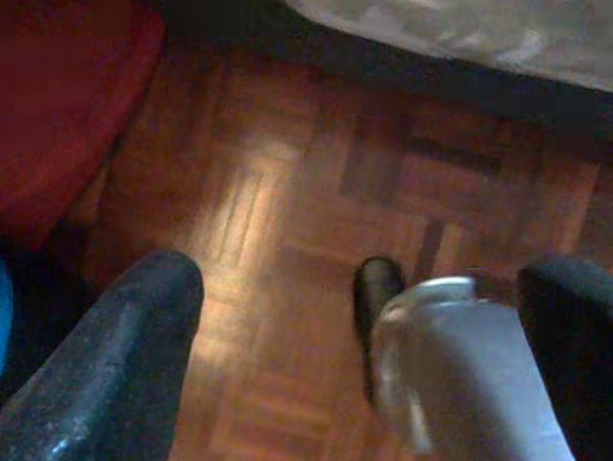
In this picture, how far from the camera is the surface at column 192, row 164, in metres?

0.652

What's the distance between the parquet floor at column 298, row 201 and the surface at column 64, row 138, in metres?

0.280

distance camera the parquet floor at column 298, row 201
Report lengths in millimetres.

641

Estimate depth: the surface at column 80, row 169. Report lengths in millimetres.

578

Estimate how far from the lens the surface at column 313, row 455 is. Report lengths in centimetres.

63.7

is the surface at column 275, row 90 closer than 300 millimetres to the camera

no

